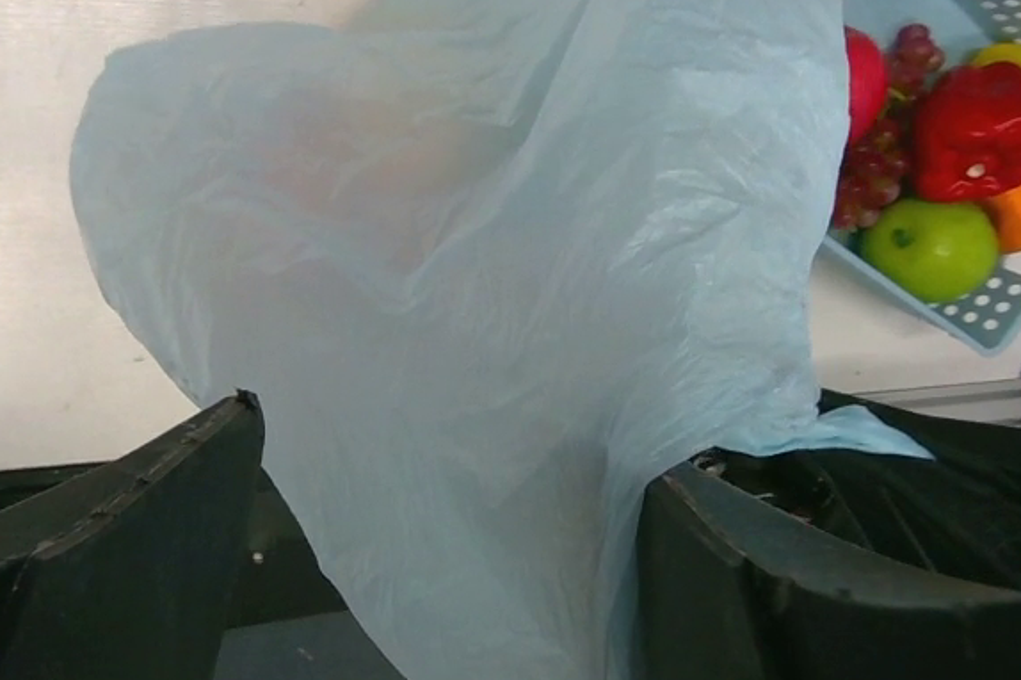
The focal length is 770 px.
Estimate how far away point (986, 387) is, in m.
0.682
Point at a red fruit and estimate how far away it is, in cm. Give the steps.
Location: (867, 59)
Edges: (866, 35), (869, 128)
Apparent size = √((869 − 866)² + (128 − 35)²) = 93 px
True size ≈ 5.3 cm
Distance = focal length × true size ÷ apparent size = 770 × 5.3 ÷ 93 = 43.9 cm
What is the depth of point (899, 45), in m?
0.517
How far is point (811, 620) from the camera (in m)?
0.060
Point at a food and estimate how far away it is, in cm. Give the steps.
Location: (929, 242)
Edges: (889, 206), (982, 282)
Apparent size = √((982 − 889)² + (282 − 206)²) = 120 px
True size ≈ 8.1 cm
Distance = focal length × true size ÷ apparent size = 770 × 8.1 ÷ 120 = 52.0 cm
